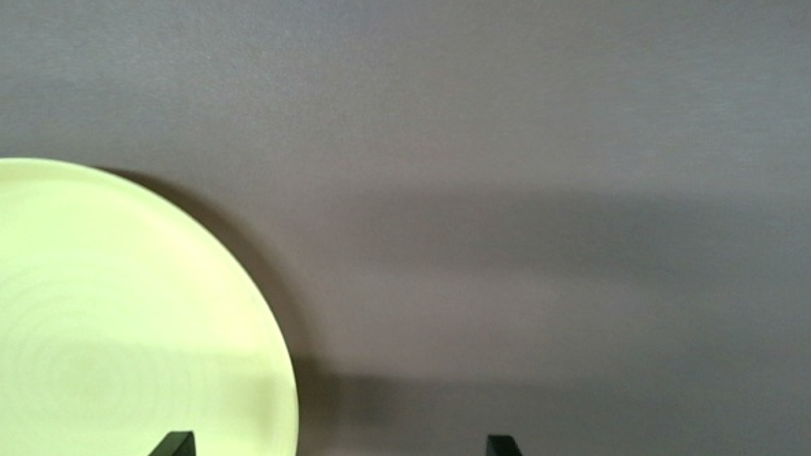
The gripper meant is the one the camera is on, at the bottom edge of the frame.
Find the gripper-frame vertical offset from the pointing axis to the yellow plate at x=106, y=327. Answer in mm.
Up 27 millimetres

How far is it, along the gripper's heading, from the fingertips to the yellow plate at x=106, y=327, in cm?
About 5.0 centimetres

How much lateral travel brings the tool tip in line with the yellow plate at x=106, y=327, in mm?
Left 98 millimetres

